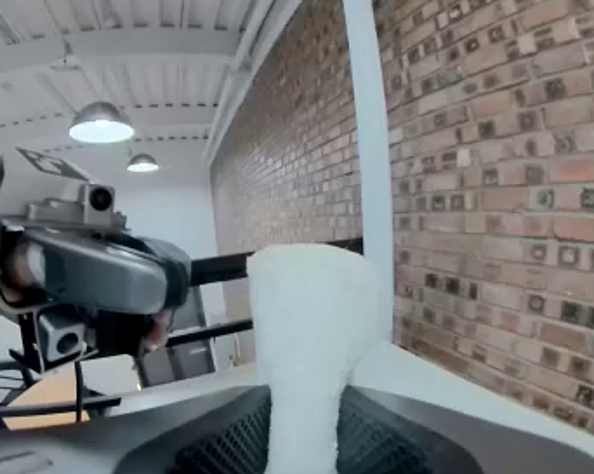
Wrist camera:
**Out of the cloth at column 308, row 362 and the spot at pixel column 440, row 329, which is closer in?**
The cloth at column 308, row 362

**The spot at pixel column 275, row 68 from the cloth at column 308, row 362, distance? Give it in mm. Roughly is fine.**
Roughly 2083 millimeters

**I need the depth offset of the spot at pixel column 414, row 51 relative to the spot at pixel column 308, row 459, please. Give it in mm. Roughly is fine.**
Roughly 601 millimeters

